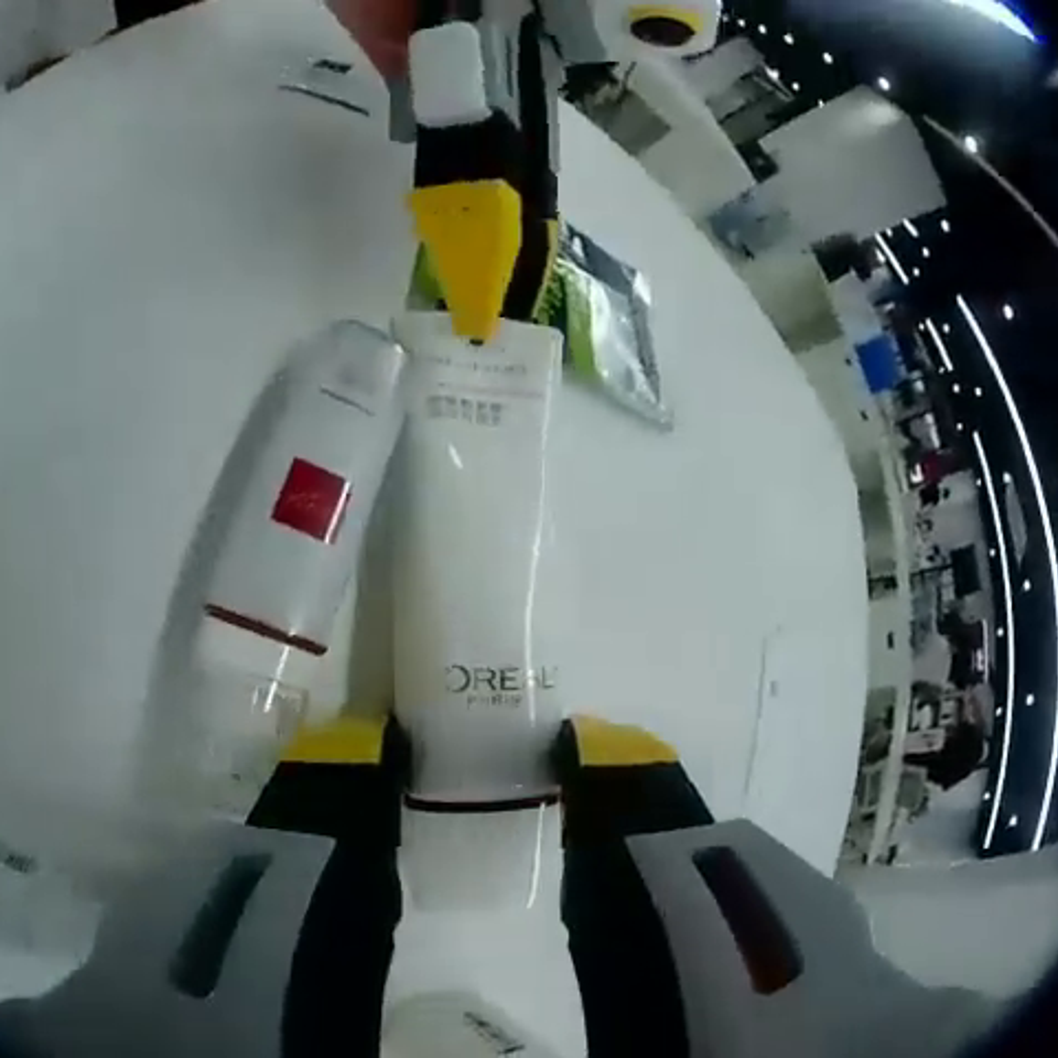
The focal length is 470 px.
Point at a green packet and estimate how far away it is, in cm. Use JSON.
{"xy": [594, 303], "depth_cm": 22.7}
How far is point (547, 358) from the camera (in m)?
0.15
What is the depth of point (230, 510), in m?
0.11
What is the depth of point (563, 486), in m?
0.19
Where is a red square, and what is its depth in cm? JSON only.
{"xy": [316, 497], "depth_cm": 10.4}
